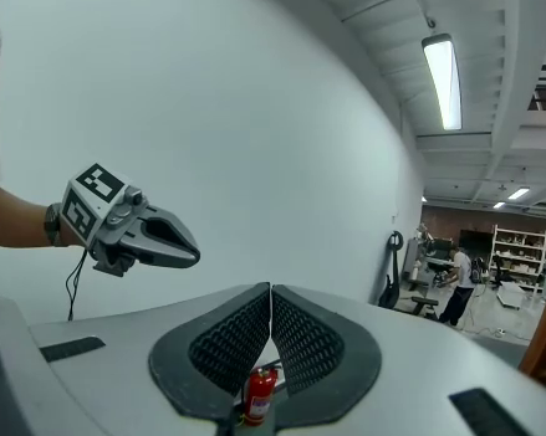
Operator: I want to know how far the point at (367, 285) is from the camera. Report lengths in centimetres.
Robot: 162.0 cm
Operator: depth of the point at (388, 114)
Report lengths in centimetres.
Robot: 144.7 cm
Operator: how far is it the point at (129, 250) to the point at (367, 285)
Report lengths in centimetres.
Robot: 185.8 cm
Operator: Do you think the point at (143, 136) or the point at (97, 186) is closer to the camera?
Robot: The point at (97, 186)
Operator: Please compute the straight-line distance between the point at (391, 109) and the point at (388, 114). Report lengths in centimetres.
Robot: 13.1 cm
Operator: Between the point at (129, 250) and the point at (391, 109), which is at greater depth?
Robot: The point at (391, 109)
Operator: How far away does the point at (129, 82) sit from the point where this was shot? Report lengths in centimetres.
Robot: 35.6 cm
